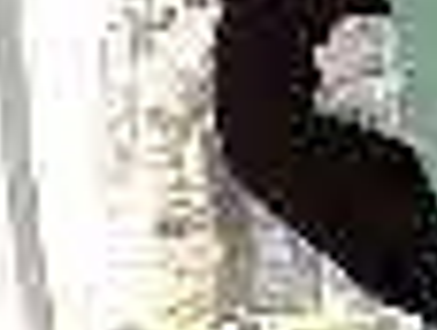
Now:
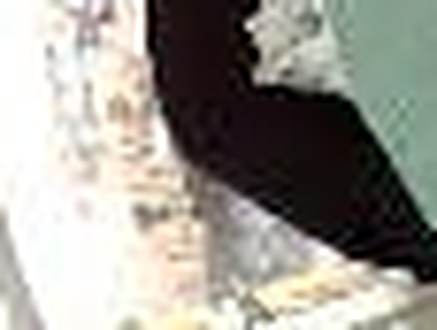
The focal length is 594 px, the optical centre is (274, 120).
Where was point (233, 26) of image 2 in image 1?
[301, 48]
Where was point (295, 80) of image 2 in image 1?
[356, 116]
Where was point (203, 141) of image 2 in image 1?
[246, 160]
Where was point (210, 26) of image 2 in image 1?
[273, 50]
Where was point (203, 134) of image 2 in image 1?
[248, 152]
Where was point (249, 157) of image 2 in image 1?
[289, 182]
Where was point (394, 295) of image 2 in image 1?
out of view
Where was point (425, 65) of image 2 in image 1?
out of view
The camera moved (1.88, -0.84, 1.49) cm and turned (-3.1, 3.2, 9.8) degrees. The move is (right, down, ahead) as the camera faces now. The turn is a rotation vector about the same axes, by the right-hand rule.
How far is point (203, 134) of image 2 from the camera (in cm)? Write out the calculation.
Match in image 1: (248, 152)
Lens distortion: small
Without the rotation = (248, 152) rotated by (3.1, -3.2, -9.8) degrees = (218, 127)
Shift in x = 218 - 203 = 15 px
Pixels from centre = 218 - 274 = -56 px
Depth = (focal length × move right - pixels from centre × move ahead) / shift = (594 × 1.88 - (-56) × 1.49) / 15 = (1116.72 - (-83.44)) / 15 = 1200.16 / 15 = 80.0 cm
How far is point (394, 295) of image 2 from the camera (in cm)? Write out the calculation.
Match in image 1: out of view, so can't triangulate
Depth ≈ 189.5 cm
